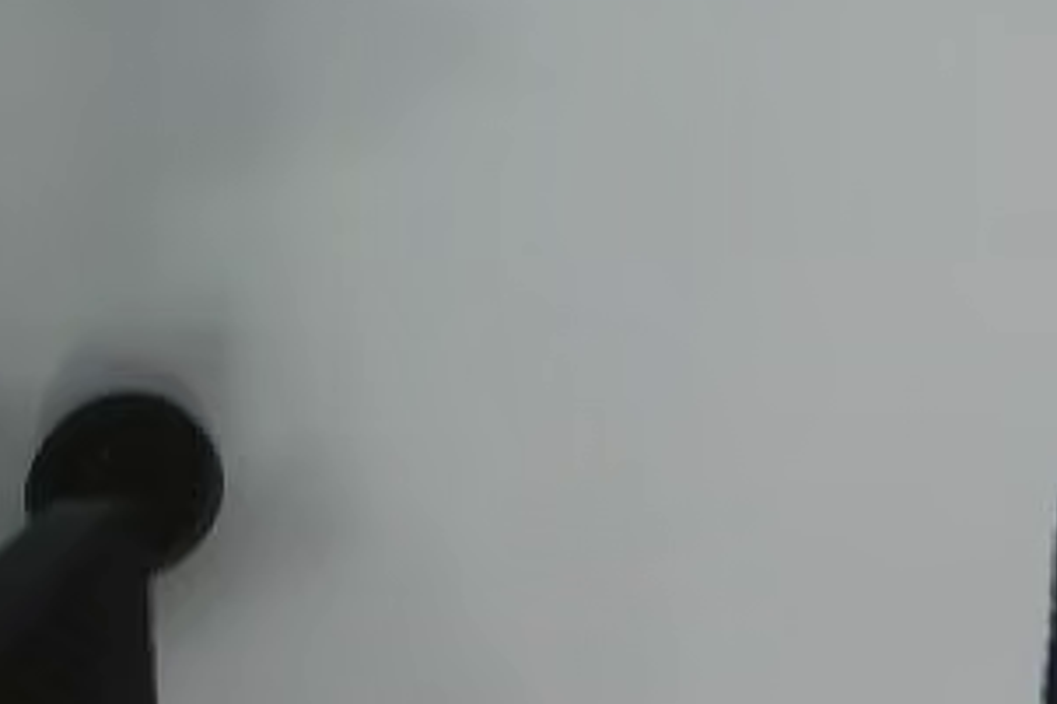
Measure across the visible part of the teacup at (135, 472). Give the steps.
Physical size ≈ 4.9 cm
Edges: (51, 435), (217, 509)
Apparent size = √((217 - 51)² + (509 - 435)²) = 182 px
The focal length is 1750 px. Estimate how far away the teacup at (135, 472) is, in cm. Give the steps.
Depth = focal length · physical size / apparent size = 1750 · 4.9 / 182 = 47.1 cm
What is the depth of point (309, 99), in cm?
53.6
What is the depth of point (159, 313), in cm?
51.3
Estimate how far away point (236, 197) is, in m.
0.53
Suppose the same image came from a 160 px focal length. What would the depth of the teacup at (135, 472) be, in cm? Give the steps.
Depth = focal length · physical size / apparent size = 160 · 4.9 / 182 = 4.3 cm
